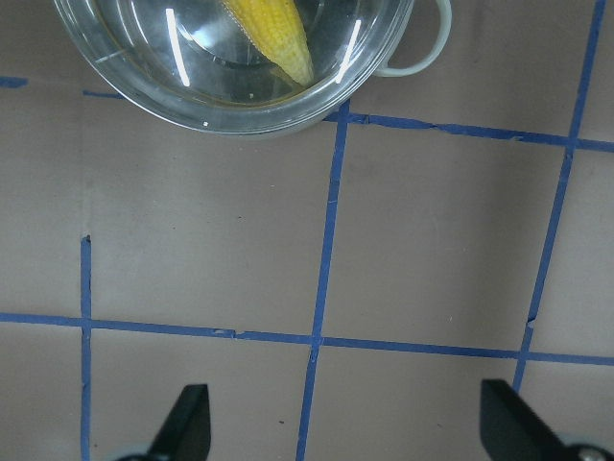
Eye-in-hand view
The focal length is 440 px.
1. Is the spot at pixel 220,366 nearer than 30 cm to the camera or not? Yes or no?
no
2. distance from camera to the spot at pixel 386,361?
50 cm
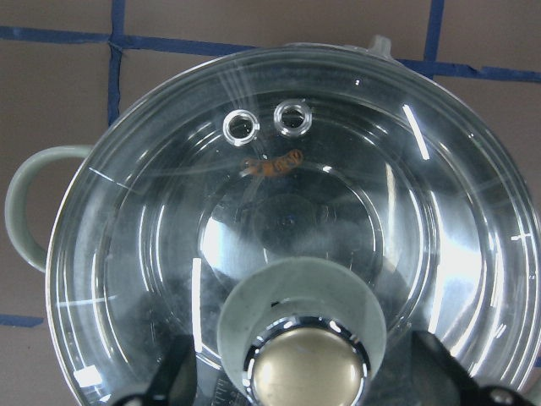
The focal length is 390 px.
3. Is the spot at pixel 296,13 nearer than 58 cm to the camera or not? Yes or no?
yes
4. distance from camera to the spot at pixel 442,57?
30 cm
